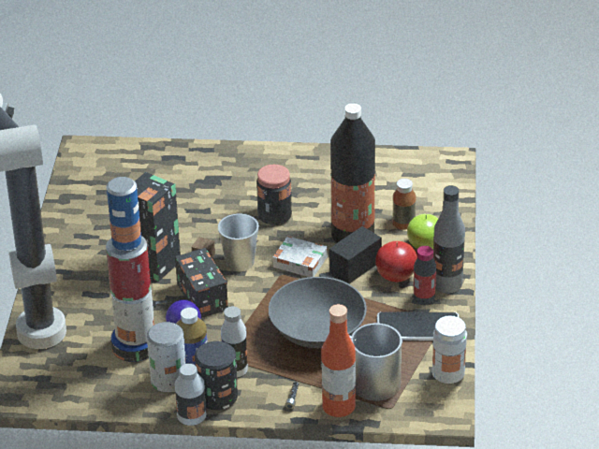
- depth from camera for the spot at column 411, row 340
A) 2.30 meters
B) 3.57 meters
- B
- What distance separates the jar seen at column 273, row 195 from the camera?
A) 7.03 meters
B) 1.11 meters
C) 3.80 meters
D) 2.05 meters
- C
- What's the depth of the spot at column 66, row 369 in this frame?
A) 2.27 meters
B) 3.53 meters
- B
